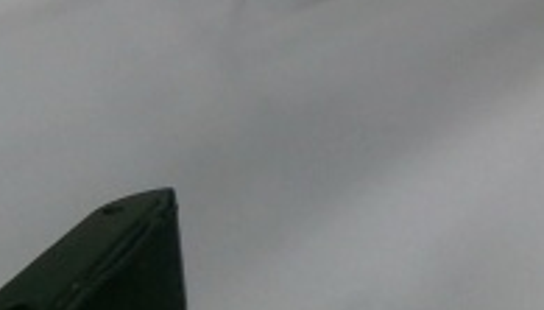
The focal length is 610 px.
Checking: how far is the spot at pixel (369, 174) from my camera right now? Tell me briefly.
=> About 173 millimetres from the camera.
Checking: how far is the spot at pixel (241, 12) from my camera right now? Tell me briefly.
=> About 224 millimetres from the camera.
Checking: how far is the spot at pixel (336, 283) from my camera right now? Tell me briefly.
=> About 152 millimetres from the camera.
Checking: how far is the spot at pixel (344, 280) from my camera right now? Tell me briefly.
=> About 152 millimetres from the camera.
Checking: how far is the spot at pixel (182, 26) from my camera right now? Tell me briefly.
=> About 220 millimetres from the camera.
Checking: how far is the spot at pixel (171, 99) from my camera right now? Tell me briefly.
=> About 198 millimetres from the camera.
